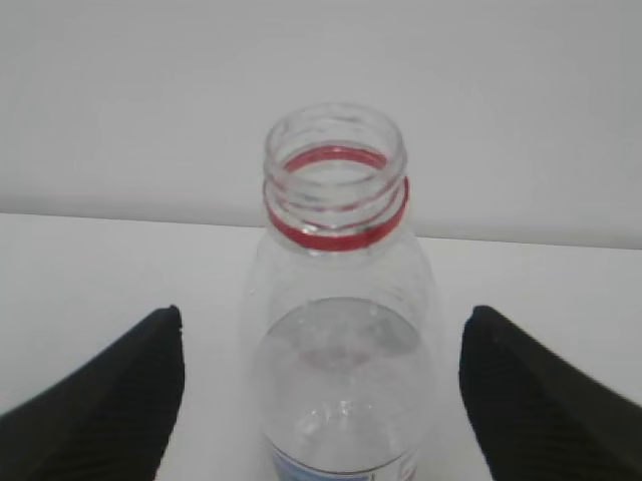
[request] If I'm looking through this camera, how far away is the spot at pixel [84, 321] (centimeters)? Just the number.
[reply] 33.3
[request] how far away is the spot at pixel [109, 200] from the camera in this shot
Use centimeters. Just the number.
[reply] 41.9
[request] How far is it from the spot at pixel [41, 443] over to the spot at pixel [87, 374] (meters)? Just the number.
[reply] 0.018
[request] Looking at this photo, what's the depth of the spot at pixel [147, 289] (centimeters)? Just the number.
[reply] 35.0
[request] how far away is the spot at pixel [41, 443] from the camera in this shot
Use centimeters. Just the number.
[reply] 6.6
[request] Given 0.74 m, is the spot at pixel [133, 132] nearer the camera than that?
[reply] Yes
